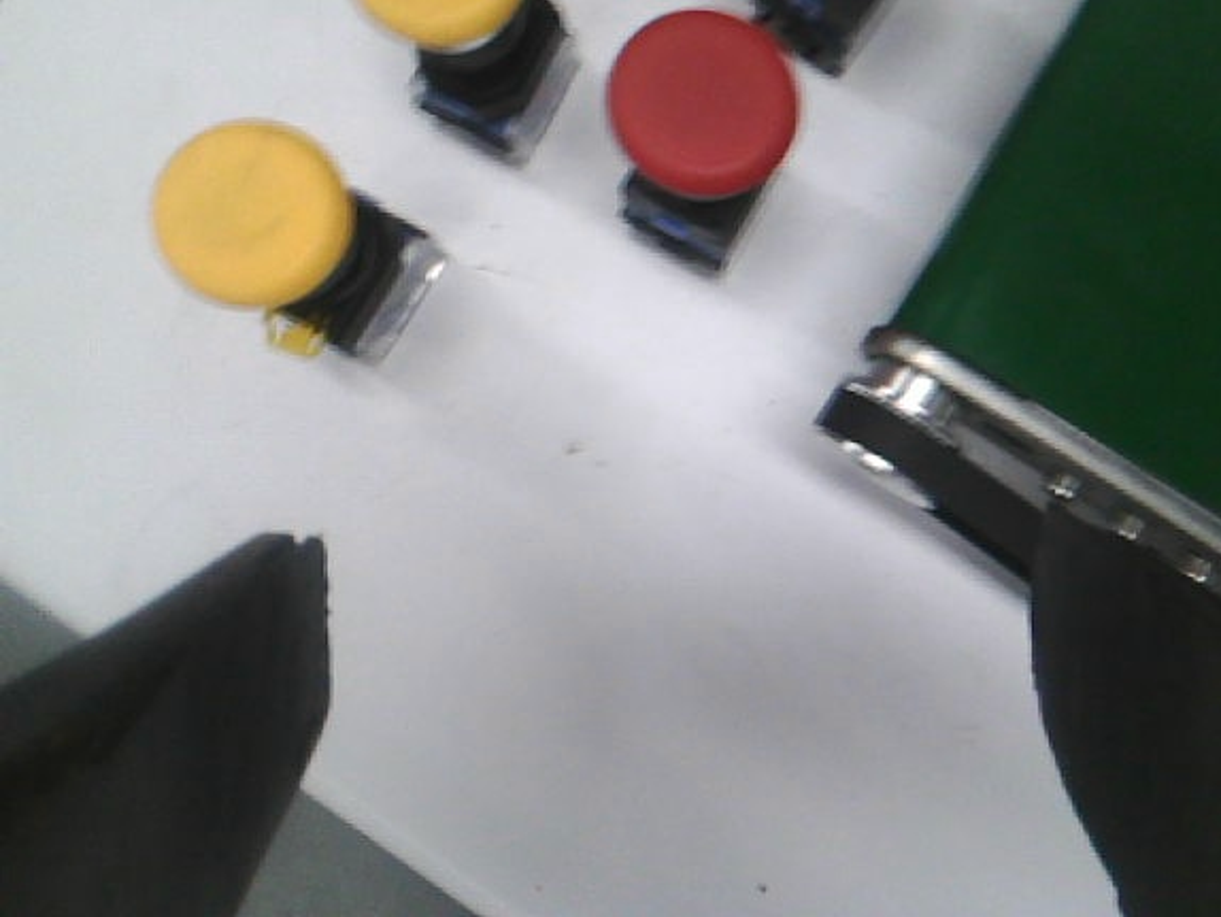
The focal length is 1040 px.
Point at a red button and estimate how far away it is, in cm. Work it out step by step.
Position in the image: (703, 96)
Edges: (609, 105), (796, 105)
Apparent size = 796 − 609 = 187 px
Actual size ≈ 3.6 cm
Depth = focal length × actual size / apparent size = 1040 × 3.6 / 187 = 20.0 cm
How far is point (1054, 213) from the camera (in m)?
0.201
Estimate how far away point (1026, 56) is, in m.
0.278
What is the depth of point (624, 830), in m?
0.253
